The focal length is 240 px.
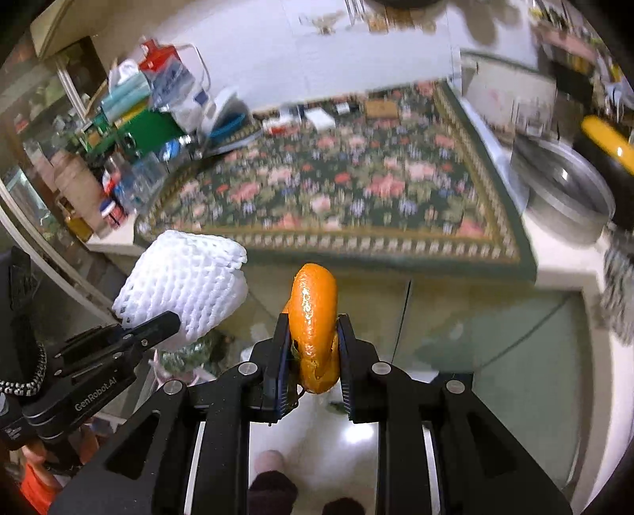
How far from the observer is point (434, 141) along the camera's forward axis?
397 millimetres

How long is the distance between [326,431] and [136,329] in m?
0.876

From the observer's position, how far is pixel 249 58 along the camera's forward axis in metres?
0.524

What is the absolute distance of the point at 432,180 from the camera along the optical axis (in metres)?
0.328

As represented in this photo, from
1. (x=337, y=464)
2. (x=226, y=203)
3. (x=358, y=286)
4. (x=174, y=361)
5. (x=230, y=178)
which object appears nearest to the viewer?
(x=358, y=286)

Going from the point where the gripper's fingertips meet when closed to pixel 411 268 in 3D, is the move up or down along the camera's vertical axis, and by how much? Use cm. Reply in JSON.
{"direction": "up", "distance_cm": 3.0}

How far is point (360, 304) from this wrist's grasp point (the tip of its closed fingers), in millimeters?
312

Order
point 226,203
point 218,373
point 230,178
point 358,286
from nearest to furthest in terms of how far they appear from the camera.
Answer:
point 358,286
point 226,203
point 230,178
point 218,373

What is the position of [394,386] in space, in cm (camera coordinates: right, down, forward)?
(2.6, 3.8, 6.5)

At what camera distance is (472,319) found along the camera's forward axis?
368 millimetres

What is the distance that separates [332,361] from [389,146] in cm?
44.2

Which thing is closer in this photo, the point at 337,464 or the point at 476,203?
the point at 476,203

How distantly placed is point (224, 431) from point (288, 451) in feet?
3.184

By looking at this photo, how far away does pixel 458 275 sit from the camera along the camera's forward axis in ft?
0.809

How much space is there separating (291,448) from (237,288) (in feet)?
2.943

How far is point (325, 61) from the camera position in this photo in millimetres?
505

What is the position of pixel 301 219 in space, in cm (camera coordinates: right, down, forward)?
(-1.2, -6.1, 34.4)

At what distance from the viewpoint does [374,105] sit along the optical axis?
1.522 feet

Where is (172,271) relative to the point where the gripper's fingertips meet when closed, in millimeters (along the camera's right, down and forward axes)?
(-97, -30, 23)

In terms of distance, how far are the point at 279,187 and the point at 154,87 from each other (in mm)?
538

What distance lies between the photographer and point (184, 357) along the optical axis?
0.815 m

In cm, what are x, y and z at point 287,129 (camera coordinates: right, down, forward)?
(-6.0, -35.7, 58.4)

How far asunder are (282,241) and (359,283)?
0.132 m

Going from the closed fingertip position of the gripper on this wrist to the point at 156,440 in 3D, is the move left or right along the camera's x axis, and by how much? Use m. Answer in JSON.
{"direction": "left", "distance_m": 0.040}

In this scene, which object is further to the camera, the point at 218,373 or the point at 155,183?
the point at 218,373

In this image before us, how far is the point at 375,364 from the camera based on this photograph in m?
0.076

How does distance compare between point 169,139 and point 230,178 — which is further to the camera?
point 169,139
